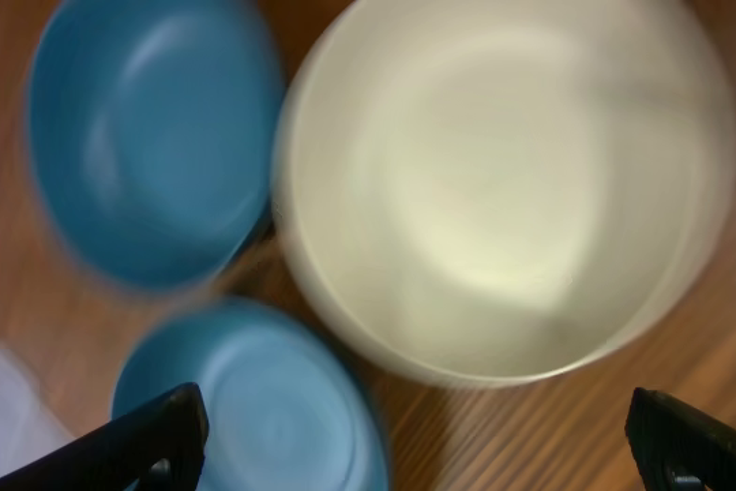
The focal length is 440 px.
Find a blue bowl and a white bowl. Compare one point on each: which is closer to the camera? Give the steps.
Blue bowl: pixel (154, 101), depth ≈ 32.2 cm
White bowl: pixel (506, 162), depth ≈ 24.8 cm
Depths: 24.8 < 32.2
Closer to the camera: white bowl
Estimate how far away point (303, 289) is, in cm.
29.5
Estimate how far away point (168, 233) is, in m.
0.31
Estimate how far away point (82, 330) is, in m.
0.37
